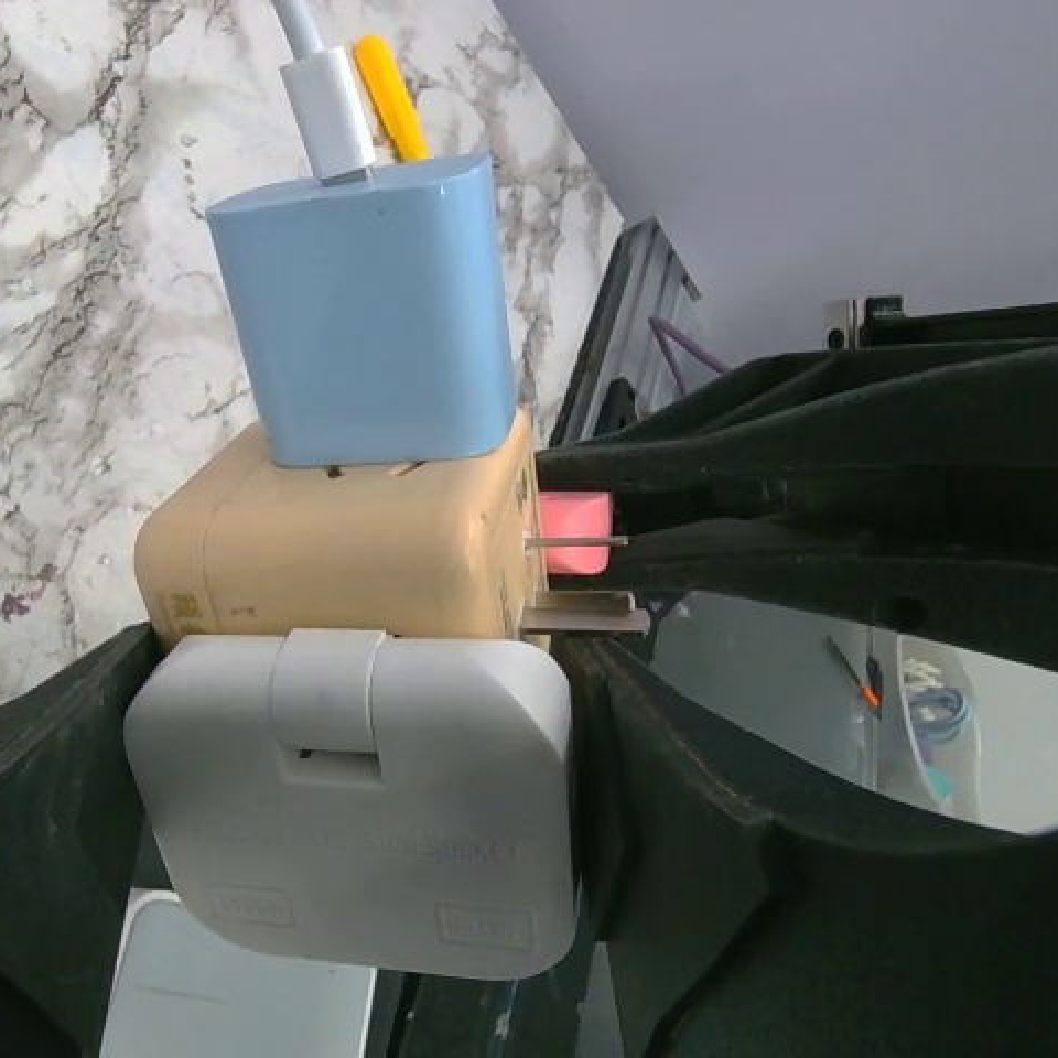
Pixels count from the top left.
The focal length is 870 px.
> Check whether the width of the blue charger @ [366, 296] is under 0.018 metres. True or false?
False
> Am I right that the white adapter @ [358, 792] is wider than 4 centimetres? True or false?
True
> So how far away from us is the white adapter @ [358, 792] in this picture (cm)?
12.0
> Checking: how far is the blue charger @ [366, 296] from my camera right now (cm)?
12.6
